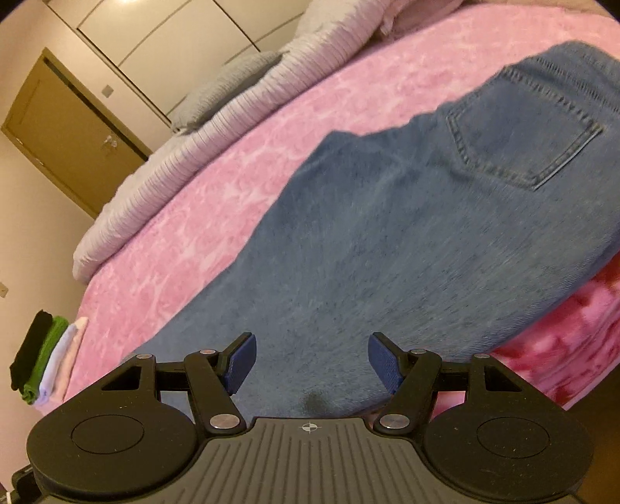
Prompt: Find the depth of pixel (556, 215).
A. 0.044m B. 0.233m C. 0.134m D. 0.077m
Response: C

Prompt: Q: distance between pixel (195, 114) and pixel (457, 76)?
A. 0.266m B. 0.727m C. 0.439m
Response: B

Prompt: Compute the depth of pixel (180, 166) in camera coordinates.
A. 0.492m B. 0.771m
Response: B

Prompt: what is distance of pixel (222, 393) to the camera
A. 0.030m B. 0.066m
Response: B

